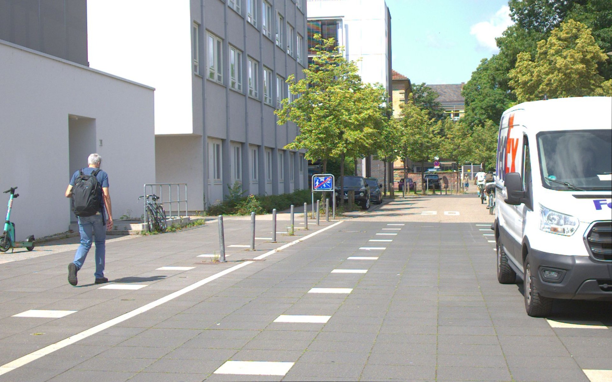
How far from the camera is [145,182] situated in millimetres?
33984

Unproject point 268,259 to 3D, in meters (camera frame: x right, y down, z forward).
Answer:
(-0.65, 1.29, 19.71)

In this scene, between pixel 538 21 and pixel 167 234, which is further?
pixel 538 21

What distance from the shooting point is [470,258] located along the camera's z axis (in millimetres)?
20198

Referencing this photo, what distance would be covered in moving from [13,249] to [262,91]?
34.5 metres

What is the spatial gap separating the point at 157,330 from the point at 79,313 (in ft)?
5.33

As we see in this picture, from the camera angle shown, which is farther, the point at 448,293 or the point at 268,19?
the point at 268,19

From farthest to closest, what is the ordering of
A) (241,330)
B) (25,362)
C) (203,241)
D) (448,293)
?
(203,241) → (448,293) → (241,330) → (25,362)

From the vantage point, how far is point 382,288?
14.7 m

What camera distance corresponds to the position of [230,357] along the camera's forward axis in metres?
9.06

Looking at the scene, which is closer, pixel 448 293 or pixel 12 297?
pixel 12 297

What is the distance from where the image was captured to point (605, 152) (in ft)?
42.4

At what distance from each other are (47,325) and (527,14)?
58619 millimetres

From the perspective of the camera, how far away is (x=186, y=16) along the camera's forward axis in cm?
4071

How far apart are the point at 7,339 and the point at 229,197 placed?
3215cm

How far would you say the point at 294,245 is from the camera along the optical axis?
23447mm

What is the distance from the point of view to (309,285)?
49.3ft

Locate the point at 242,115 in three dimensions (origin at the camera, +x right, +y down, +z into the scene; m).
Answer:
(-2.75, -3.18, 48.44)

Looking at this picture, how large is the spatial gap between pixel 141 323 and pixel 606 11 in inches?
2033

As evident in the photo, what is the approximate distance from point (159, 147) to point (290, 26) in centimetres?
3083

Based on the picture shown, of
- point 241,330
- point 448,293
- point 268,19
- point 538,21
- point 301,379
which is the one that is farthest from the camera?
point 538,21

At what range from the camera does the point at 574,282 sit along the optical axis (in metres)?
10.9

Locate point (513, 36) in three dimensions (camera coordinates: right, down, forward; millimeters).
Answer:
(13179, -9390, 68527)
